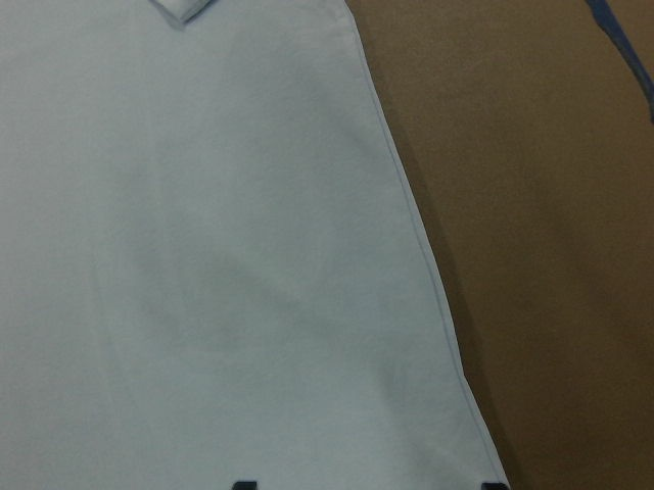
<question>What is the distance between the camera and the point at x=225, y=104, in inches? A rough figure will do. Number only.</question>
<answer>12</answer>
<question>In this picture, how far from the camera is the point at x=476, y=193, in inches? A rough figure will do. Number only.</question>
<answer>10</answer>
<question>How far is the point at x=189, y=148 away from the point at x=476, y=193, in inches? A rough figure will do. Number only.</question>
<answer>7</answer>
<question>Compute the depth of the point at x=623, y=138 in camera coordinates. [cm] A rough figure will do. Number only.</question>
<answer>24</answer>
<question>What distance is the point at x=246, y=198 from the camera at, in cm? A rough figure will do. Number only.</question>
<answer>29</answer>
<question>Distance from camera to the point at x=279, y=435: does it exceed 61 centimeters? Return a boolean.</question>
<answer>false</answer>
